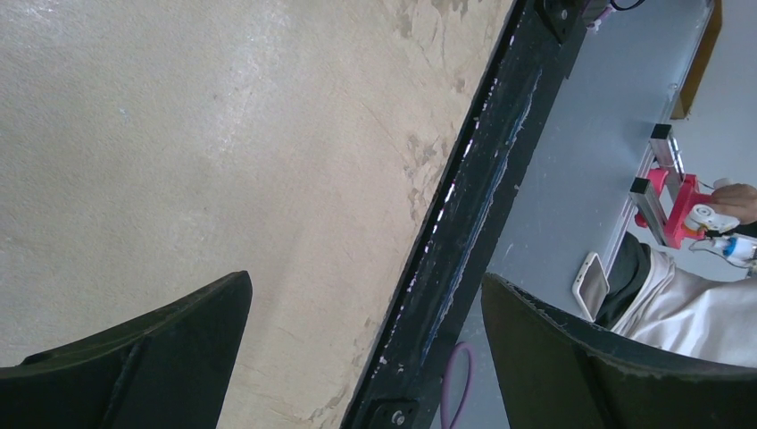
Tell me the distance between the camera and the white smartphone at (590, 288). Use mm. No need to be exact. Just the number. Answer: 673
